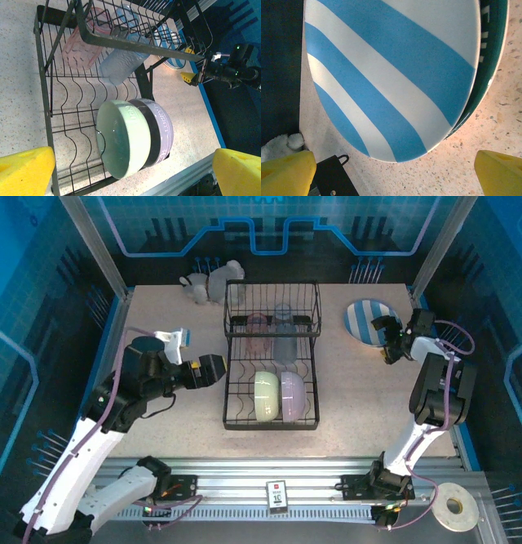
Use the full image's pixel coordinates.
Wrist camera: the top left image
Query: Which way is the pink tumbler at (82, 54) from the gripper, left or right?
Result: Left
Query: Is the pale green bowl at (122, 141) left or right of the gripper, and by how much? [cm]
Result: 2.4 centimetres to the left
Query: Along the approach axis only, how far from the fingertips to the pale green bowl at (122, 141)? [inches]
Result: 8.5 inches
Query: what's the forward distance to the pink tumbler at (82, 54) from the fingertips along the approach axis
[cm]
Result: 31.1 centimetres
